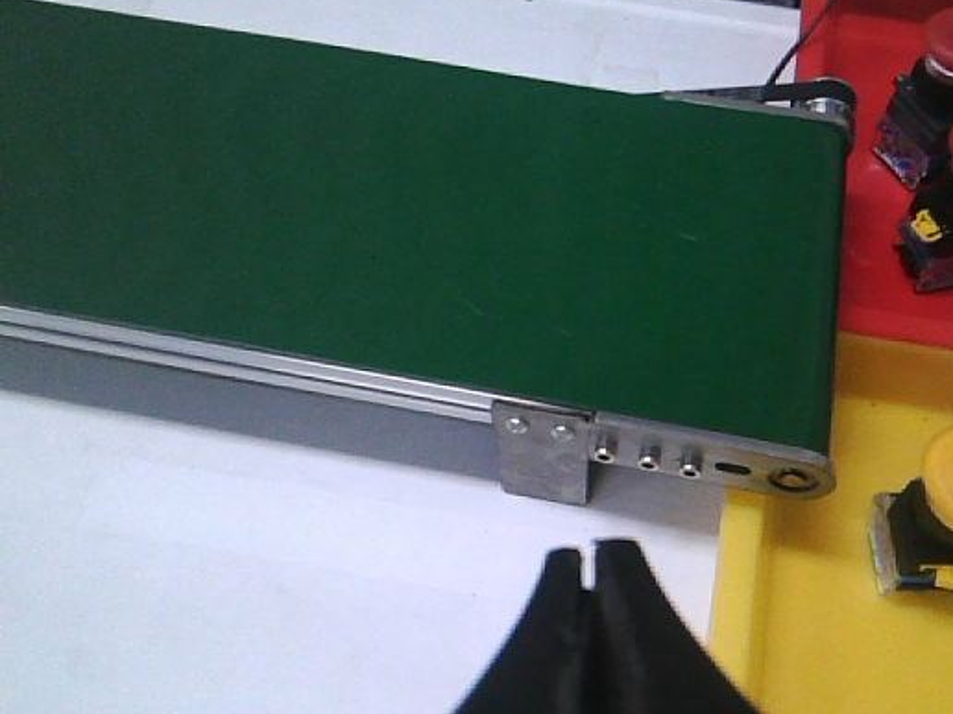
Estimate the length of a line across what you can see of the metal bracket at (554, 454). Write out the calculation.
Physical size ~ 3.2 cm
Opposite edges: (499, 448), (587, 459)
Size in pixels = sqrt((587 - 499)**2 + (459 - 448)**2) = 89 px
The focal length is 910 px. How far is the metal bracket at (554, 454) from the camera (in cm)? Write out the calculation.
Distance from the camera = focal length * physical size / size in pixels = 910 * 3.2 / 89 = 32.7 cm
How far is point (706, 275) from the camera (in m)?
0.326
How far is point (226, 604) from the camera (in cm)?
33.1
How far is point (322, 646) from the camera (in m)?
0.324
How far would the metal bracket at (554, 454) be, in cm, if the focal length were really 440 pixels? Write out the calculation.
Distance from the camera = focal length * physical size / size in pixels = 440 * 3.2 / 89 = 15.8 cm
